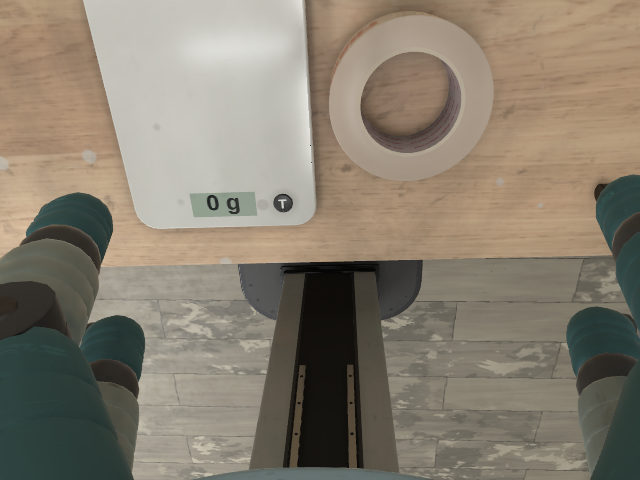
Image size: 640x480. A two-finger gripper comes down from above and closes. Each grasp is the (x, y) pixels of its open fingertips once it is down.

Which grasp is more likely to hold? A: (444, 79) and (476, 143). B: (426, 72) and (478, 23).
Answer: B

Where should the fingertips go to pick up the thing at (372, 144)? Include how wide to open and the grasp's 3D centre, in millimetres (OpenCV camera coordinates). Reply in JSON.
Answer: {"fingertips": [[423, 107], [497, 117]], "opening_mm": 61, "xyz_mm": [116, -105, 401]}

